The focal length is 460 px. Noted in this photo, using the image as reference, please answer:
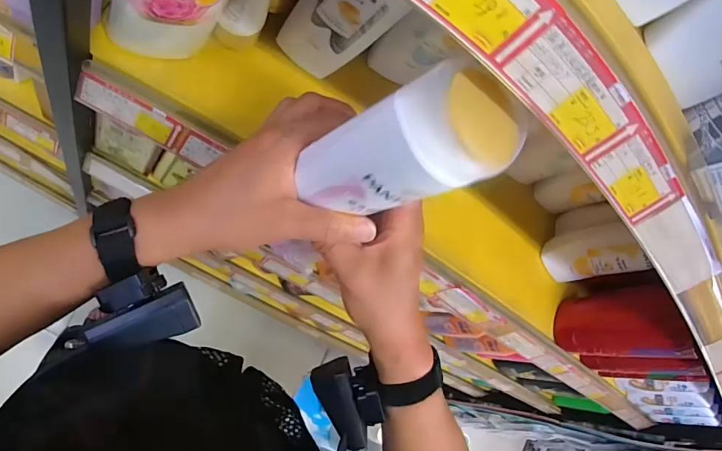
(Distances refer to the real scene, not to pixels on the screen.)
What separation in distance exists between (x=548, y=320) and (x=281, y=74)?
0.431 meters

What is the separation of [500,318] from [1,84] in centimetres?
67.6

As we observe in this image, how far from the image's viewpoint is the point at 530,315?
1.718 feet

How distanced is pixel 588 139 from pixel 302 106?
18.1cm

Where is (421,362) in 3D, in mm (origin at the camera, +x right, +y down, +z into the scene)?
(47, 97, 319)

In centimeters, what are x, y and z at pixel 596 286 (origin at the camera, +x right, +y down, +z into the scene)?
(33.9, 8.2, 57.9)

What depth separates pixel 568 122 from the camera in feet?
0.586

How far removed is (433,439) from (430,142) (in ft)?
0.810

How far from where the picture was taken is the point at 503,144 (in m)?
0.197

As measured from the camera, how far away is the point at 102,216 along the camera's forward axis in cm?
23.8

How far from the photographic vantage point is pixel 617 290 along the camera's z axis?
54.7 centimetres

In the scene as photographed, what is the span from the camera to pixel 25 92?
437 millimetres

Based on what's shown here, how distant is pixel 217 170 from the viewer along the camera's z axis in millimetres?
260

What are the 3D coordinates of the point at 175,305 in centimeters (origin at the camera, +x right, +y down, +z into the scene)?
(-10.6, 4.7, 24.6)

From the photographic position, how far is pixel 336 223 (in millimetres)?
273

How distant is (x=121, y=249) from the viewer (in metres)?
0.238
